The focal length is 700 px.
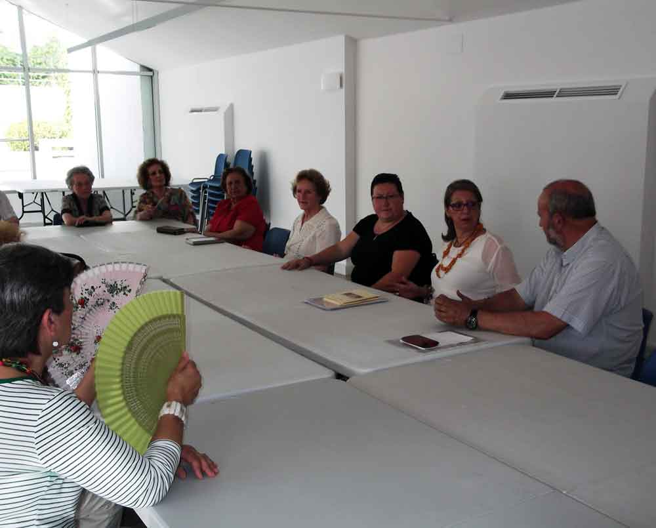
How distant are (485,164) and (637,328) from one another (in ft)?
10.5

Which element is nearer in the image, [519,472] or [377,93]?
[519,472]

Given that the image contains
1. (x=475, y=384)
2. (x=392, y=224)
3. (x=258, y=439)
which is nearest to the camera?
(x=258, y=439)

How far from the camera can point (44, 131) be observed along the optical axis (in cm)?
1157

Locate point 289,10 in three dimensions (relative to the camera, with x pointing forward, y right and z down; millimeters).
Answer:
(6488, -355, -2346)

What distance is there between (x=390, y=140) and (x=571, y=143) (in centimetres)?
217

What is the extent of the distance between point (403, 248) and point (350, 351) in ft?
4.96

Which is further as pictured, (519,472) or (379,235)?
(379,235)

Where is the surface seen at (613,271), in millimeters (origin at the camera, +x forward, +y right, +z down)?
(2570, 1046, 26)

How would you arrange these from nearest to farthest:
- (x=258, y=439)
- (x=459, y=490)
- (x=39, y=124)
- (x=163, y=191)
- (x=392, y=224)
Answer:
1. (x=459, y=490)
2. (x=258, y=439)
3. (x=392, y=224)
4. (x=163, y=191)
5. (x=39, y=124)

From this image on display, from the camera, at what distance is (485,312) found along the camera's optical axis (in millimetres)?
2668

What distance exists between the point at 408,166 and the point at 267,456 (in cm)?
527

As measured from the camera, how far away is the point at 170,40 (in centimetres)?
987

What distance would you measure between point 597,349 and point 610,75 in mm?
2894

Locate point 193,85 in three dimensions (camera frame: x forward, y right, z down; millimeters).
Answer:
(10727, -2049, -2725)

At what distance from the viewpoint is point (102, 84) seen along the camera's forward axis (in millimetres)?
11859

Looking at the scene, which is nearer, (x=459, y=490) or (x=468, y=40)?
(x=459, y=490)

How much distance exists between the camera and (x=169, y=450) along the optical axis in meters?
1.41

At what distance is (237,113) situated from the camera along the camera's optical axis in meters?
9.49

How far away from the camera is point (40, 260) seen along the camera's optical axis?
1.34 meters

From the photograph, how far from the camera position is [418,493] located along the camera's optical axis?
1458 millimetres

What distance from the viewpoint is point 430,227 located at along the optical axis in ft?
21.3

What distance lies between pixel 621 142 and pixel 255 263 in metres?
2.59
